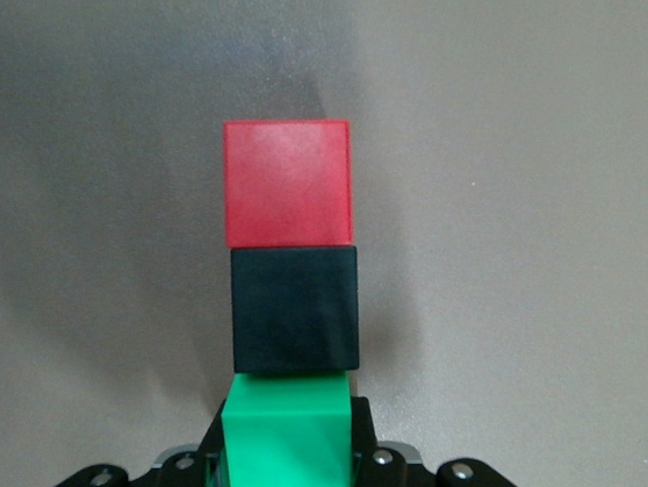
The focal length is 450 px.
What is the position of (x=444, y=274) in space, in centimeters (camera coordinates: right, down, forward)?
(4.4, 1.2, 16.6)

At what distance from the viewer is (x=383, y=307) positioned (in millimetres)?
164

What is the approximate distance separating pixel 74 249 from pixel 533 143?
169 millimetres

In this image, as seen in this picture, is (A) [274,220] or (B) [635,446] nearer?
(A) [274,220]

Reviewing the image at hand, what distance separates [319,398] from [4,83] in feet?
0.48

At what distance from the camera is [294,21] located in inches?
6.29

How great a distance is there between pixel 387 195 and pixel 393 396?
7.4cm

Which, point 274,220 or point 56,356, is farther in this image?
point 56,356

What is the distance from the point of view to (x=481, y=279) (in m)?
0.17

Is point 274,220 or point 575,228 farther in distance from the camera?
point 575,228

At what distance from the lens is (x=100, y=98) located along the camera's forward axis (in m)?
0.15

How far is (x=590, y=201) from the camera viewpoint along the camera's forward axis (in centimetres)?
17.0

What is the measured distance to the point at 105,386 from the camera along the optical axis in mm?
156

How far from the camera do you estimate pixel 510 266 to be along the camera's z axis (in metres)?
0.17

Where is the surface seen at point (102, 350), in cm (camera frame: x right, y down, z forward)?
(-7.8, 3.7, 15.6)

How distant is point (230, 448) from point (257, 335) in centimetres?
3.0

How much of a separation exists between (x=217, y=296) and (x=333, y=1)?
0.11 meters

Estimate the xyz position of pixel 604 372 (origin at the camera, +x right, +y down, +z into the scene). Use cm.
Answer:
(10.9, 5.0, 17.2)

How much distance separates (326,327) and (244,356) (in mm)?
25

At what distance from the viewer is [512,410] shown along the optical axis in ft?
0.55

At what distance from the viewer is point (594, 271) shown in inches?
6.71
